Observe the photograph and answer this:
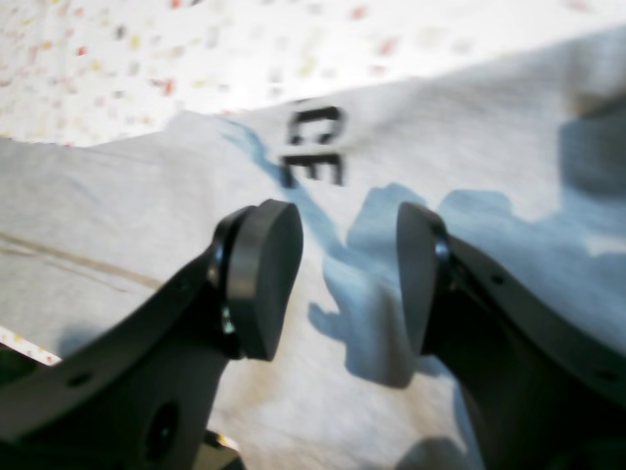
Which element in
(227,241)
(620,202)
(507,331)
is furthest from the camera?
(620,202)

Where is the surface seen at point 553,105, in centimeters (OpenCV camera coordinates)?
(9.9, -5.4, 14.1)

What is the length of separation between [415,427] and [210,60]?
239mm

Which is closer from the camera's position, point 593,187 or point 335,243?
point 593,187

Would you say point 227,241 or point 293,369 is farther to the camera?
point 293,369

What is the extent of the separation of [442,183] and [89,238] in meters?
0.252

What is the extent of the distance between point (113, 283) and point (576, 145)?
283mm

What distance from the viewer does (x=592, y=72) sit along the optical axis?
13.4 cm

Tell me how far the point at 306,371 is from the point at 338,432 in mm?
34

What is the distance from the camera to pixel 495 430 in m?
0.070

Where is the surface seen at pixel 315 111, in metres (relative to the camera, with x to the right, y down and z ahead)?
(0.002, -0.066, 0.192)

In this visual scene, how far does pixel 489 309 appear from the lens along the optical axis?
70 millimetres

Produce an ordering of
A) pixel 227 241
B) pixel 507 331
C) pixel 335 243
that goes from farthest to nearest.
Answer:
pixel 335 243 > pixel 227 241 > pixel 507 331

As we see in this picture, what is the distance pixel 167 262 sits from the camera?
0.777 ft

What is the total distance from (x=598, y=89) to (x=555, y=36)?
29 mm

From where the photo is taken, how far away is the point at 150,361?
64 mm

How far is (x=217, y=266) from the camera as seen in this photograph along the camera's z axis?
8.4 centimetres

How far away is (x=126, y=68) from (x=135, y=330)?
0.861ft

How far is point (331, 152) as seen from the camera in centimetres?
18.7

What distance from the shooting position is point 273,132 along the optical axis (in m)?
0.204

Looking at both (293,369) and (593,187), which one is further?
(293,369)

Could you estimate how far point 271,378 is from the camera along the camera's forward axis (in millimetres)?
199

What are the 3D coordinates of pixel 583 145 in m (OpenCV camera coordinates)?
(0.108, -0.036, 0.134)
